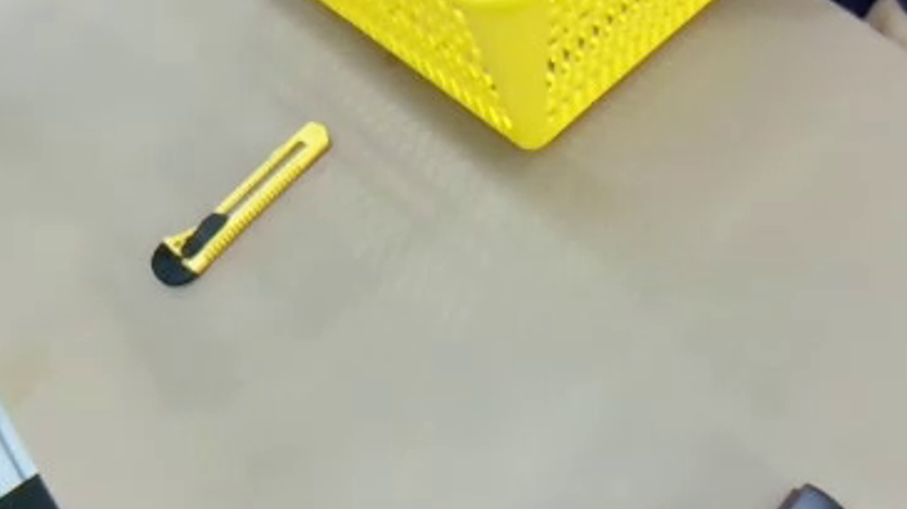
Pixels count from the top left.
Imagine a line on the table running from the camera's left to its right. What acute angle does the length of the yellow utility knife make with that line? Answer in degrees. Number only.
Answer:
41
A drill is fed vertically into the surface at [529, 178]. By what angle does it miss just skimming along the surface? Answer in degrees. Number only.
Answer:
90
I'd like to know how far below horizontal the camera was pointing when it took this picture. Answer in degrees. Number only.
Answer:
60
